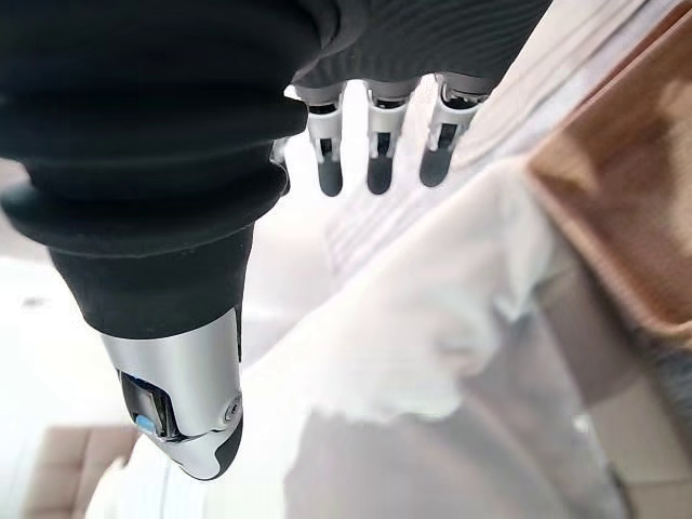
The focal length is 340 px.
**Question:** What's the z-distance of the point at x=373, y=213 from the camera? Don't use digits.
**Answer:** One hundred twenty centimetres.

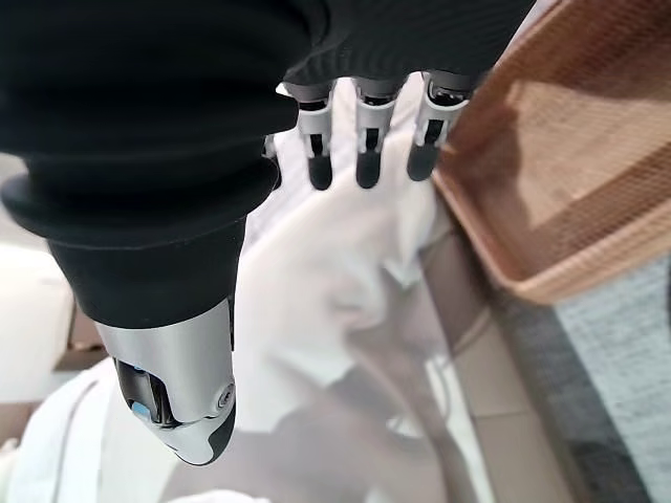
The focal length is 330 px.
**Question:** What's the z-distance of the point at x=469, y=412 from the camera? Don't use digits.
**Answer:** Thirty-seven centimetres.

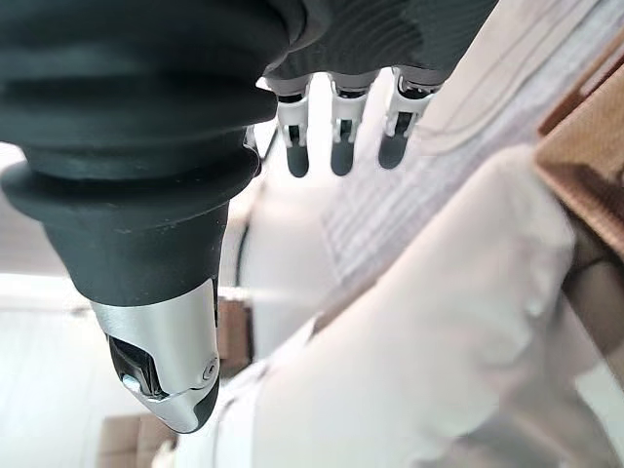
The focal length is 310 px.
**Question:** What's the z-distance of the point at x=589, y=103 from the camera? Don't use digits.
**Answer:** Thirty-seven centimetres.

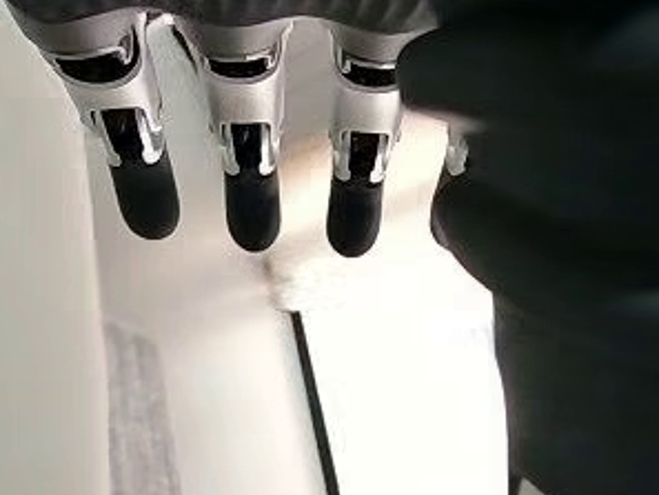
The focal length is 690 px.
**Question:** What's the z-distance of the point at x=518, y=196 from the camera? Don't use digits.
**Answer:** Six centimetres.

